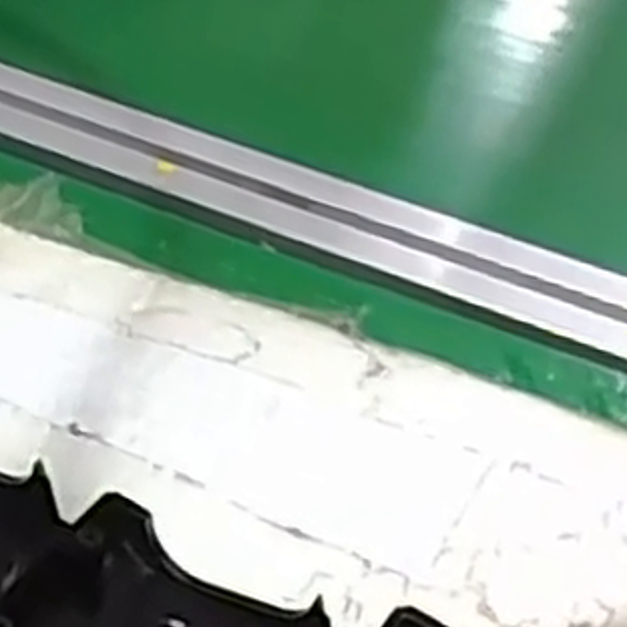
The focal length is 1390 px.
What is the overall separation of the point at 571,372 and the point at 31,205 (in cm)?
17.8

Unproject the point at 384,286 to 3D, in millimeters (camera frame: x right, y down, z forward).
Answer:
(22, -9, 437)

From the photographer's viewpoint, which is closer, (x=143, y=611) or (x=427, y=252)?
(x=143, y=611)

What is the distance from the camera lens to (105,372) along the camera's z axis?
0.378m

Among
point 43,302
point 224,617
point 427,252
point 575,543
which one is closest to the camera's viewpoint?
point 224,617

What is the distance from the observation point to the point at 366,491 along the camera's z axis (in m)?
0.358

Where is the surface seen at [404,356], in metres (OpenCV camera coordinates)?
(0.026, 0.012, 0.398)

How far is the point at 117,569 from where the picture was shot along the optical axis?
0.322 meters

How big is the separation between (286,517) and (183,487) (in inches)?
1.05

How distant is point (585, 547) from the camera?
350 millimetres

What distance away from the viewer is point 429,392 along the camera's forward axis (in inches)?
15.30

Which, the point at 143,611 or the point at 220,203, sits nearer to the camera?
the point at 143,611

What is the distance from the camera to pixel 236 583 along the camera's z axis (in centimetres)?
33.4

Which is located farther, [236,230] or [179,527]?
[236,230]

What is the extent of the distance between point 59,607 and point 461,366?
0.144 metres

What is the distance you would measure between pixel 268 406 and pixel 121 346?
46 mm

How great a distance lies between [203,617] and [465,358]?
0.131 m

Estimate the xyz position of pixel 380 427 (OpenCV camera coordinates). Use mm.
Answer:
(18, 30, 378)

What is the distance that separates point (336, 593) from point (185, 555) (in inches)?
1.46

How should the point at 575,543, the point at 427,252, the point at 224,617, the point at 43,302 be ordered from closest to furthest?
the point at 224,617
the point at 575,543
the point at 43,302
the point at 427,252

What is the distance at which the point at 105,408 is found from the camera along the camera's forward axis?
368 mm

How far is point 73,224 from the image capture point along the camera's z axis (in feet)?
1.447

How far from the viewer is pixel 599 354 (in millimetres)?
423
